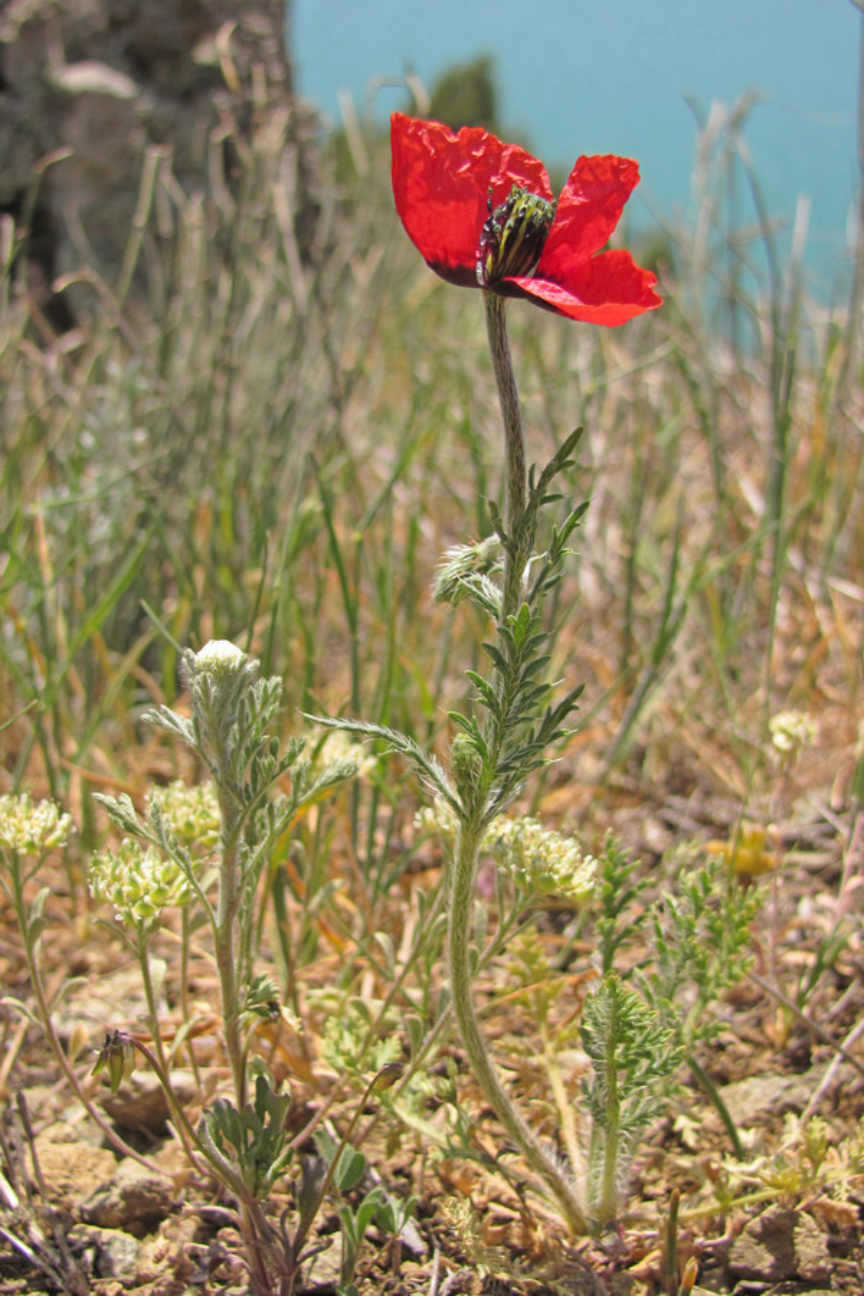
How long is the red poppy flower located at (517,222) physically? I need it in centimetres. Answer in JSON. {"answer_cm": 4.9}
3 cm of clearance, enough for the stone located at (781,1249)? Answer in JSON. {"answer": true}
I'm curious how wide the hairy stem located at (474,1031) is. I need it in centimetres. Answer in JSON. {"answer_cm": 0.3}
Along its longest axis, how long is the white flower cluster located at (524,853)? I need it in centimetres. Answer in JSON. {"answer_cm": 3.5}
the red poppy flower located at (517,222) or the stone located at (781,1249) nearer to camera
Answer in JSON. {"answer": "red poppy flower"}
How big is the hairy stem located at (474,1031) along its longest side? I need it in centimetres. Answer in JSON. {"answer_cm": 7.6}
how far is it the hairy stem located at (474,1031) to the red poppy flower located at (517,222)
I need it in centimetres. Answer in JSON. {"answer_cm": 14.0}
